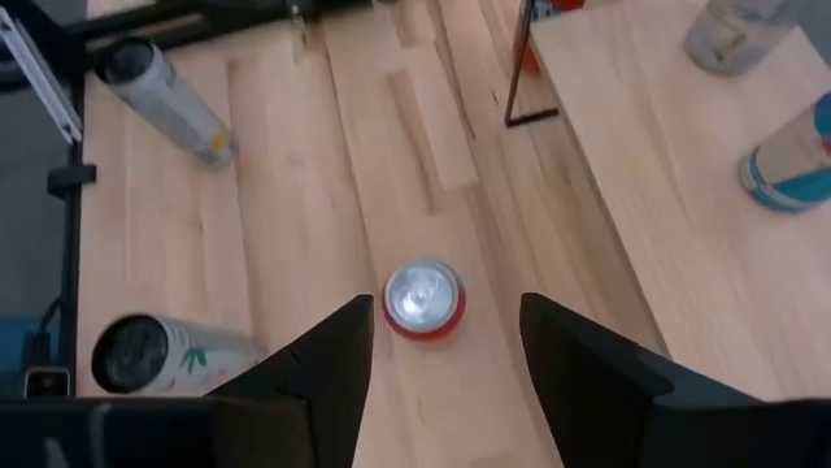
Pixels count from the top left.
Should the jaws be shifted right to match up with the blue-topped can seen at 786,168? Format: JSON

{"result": true}

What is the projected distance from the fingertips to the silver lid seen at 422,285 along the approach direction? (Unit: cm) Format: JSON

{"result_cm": 18.7}

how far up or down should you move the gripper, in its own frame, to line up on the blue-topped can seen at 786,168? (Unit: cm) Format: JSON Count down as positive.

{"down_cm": -0.6}

